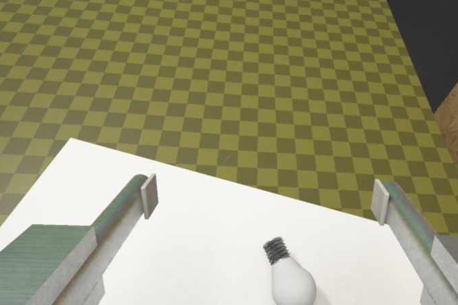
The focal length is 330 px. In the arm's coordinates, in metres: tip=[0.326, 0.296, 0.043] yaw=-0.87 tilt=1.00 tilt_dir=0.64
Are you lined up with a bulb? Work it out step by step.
Bulb: pixel (289, 276)
Spot straight below the gripper: (248, 264)
Offset right in the picture: about 0.025 m
Offset up in the picture: about -0.015 m
Picture right, in the arm's axes = (cos(yaw), sin(yaw)) = (cos(-0.87), sin(-0.87)) = (0.645, -0.764)
Picture up, in the arm's axes = (-sin(yaw), cos(yaw)) = (0.764, 0.645)
Move = offset right * picture right + offset up * picture up = 0.025 * (0.645, -0.764) + (-0.015) * (0.764, 0.645) = (0.005, -0.029) m
New position = tip + move = (0.326, 0.296) + (0.005, -0.029) = (0.331, 0.267) m
Distance to move = sqrt(0.005^2 + (-0.029)^2) = 0.029 m
Lined up (within 0.02 m)? 0.029 >= 0.02, so no
